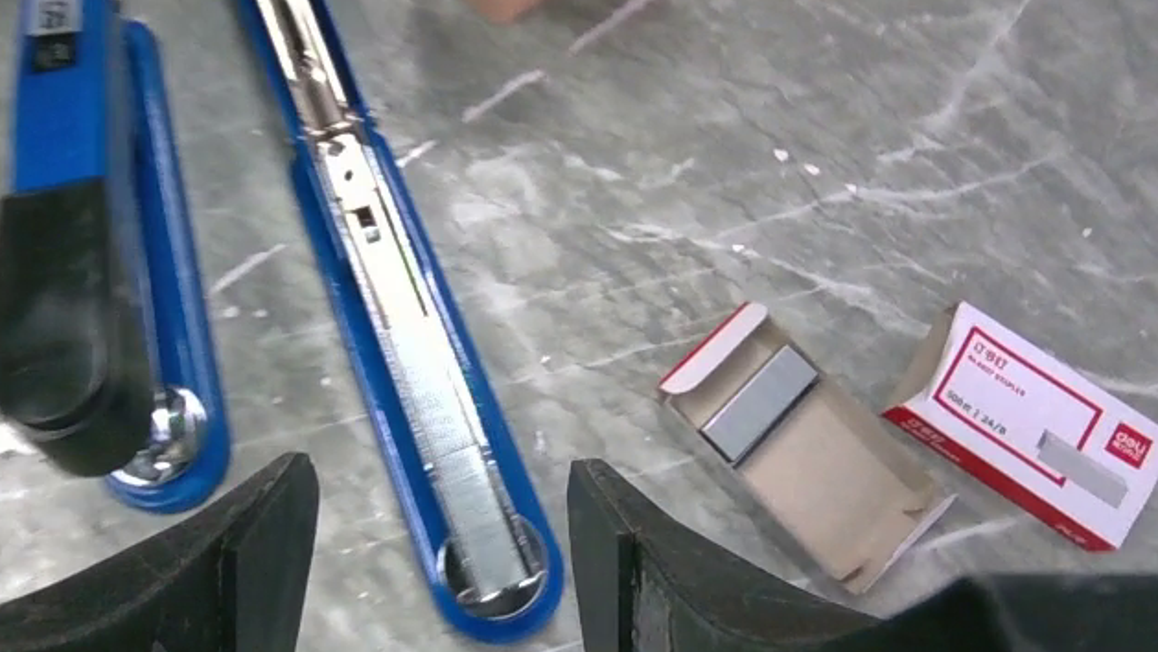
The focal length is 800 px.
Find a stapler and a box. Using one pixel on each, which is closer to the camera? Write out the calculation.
Stapler: at (104, 349), depth ≈ 16.9 cm
Box: at (993, 400), depth ≈ 22.2 cm
Compare the depths: 16.9 < 22.2
Closer to the camera: stapler
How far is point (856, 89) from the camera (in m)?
0.26
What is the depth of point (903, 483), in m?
0.23
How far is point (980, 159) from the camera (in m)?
0.25
